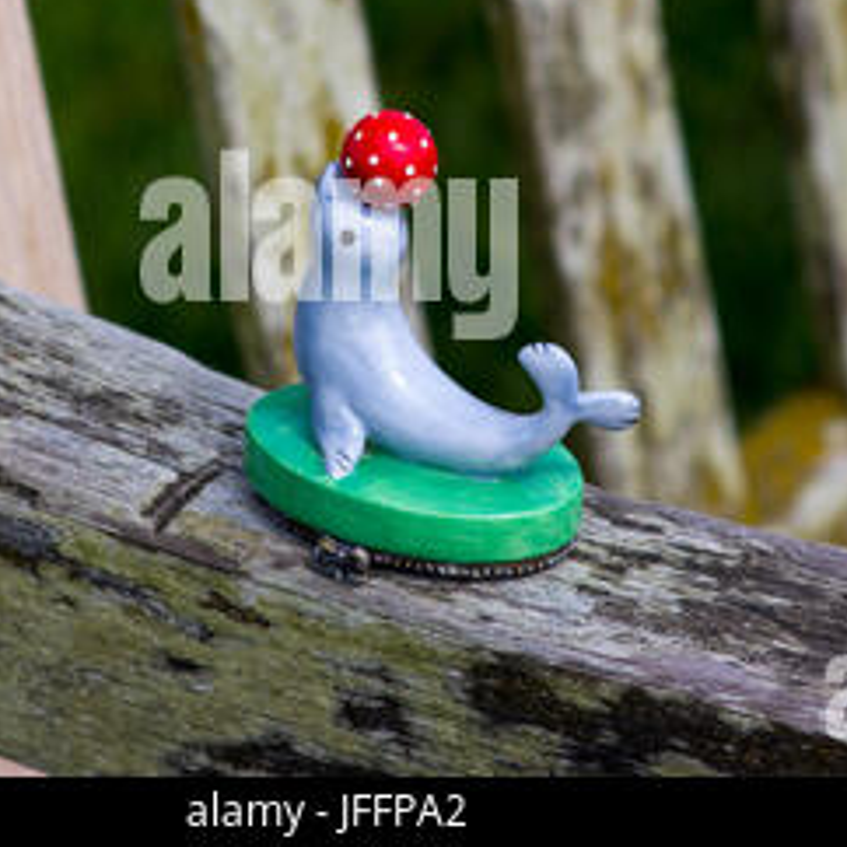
From where this photo was taken, how far away is the green plastic base @ x=411, y=495, in millimetres? Roughly is fine.
The green plastic base @ x=411, y=495 sits 576 mm from the camera.
Checking: how far is the red ball with white spot @ x=390, y=159 from the gray seal toy @ x=400, y=369, in millimetres? Roughly is fine.
A straight line from the red ball with white spot @ x=390, y=159 to the gray seal toy @ x=400, y=369 would be 38 mm long.
How much distance separates the camera from the surface at x=348, y=386, in millimetres? Roughly is fine.
Judging by eye, the surface at x=348, y=386 is 585 mm from the camera.
I want to know how far the surface at x=26, y=211 is from the green plastic base @ x=411, y=495. In millimetres, please. Roughly is fine.
The distance from the surface at x=26, y=211 to the green plastic base @ x=411, y=495 is 204 mm.
Which has the lower depth value, the surface at x=26, y=211 or the gray seal toy?
From the camera's viewpoint, the closer of the surface at x=26, y=211 and the gray seal toy is the gray seal toy.
Camera distance of the red ball with white spot @ x=390, y=159, in millimetres? Roughly is fine.
From the viewpoint of this photo, the red ball with white spot @ x=390, y=159 is 575 mm away.
